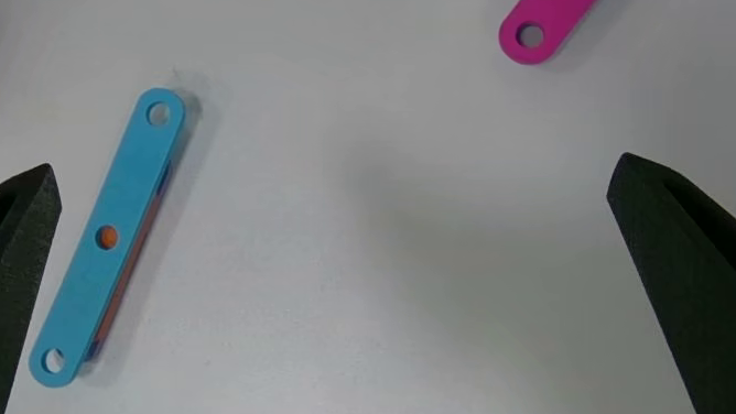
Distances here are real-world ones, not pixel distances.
Distance of point column 501, row 87 relative to point column 112, row 260?
6.0 inches
Where along the depth axis is point column 452, row 368, counting from the camera?
9.7 inches
What's the distance to point column 462, row 156 from the camera position?
10.1 inches
If I'm looking through this camera, how far away is point column 203, row 174?
10.5 inches
What distance is point column 112, row 260 from the camera at?
10.1 inches
